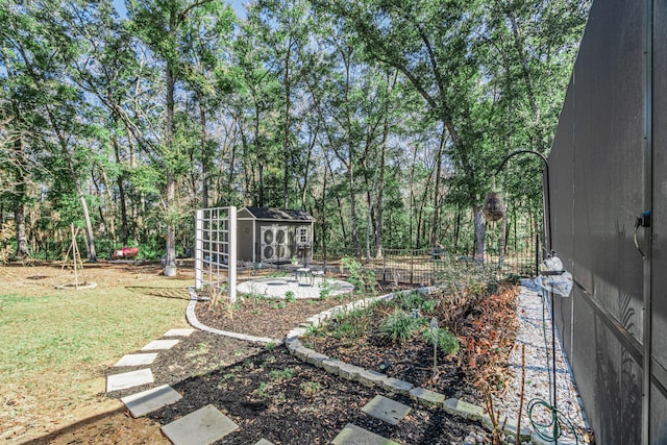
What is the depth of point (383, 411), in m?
2.074
